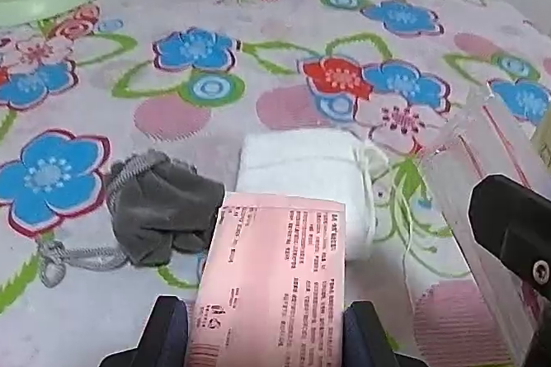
### How wide does the hand have to open to take the grey cloth at x=161, y=204? No need to be exact.
To fit around the grey cloth at x=161, y=204, the fingers should spread 6 cm.

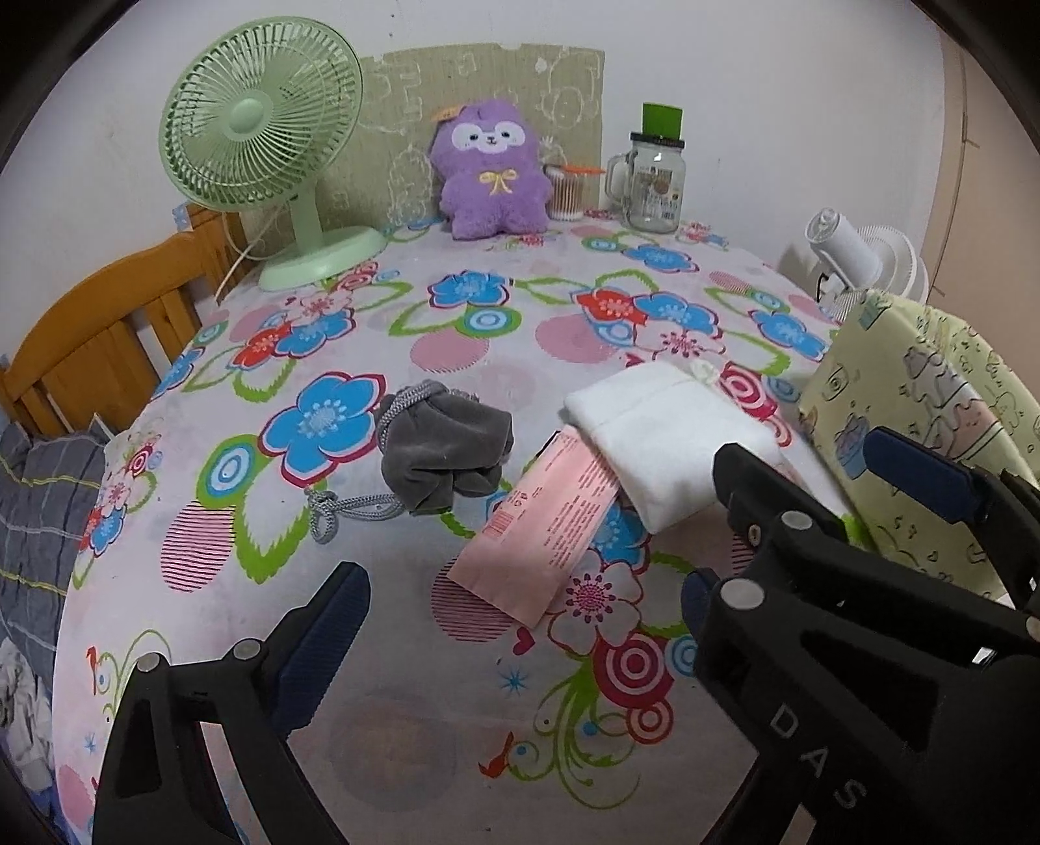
### How wide does the hand have to open to take the pink packet? No need to be exact.
To fit around the pink packet, the fingers should spread 4 cm.

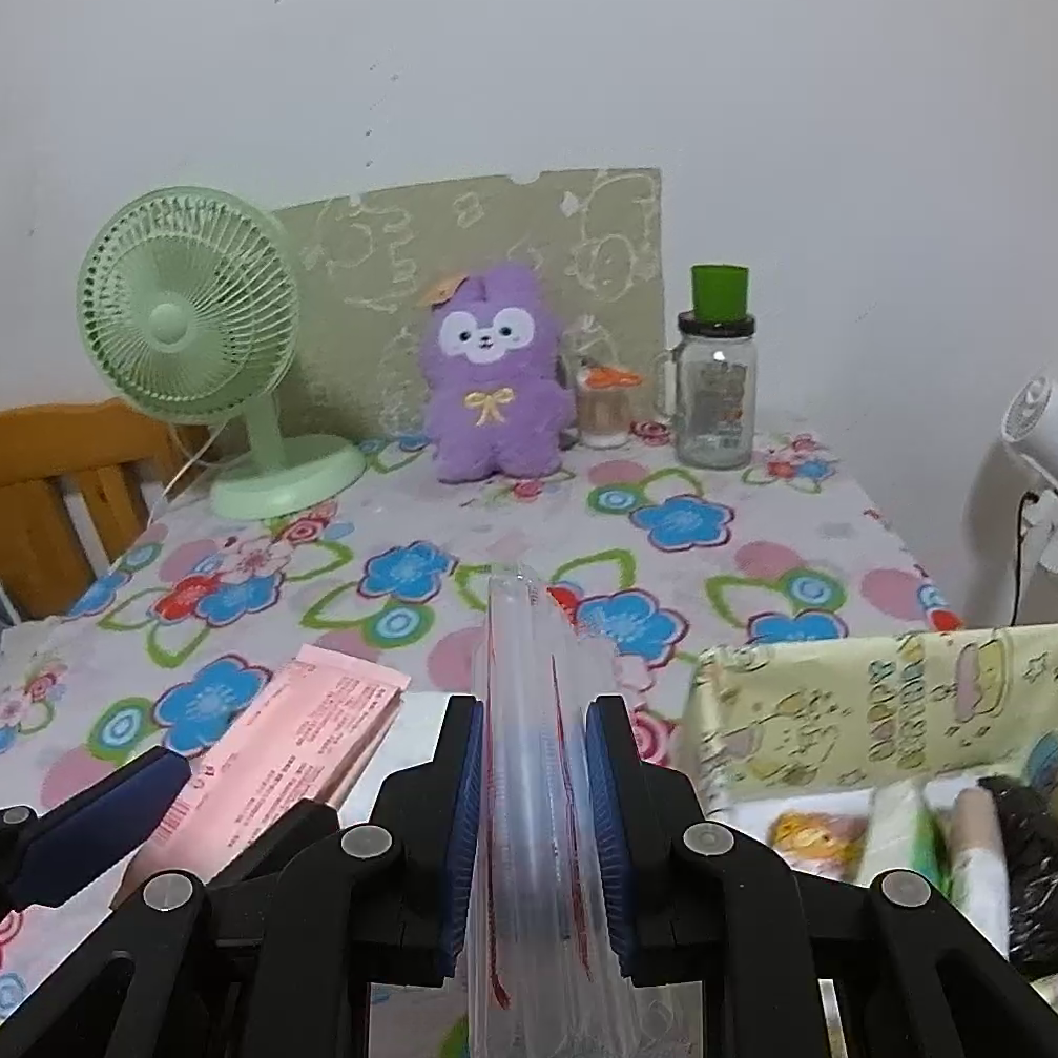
### How wide does the hand have to open to take the purple plush? No need to be exact.
To fit around the purple plush, the fingers should spread 12 cm.

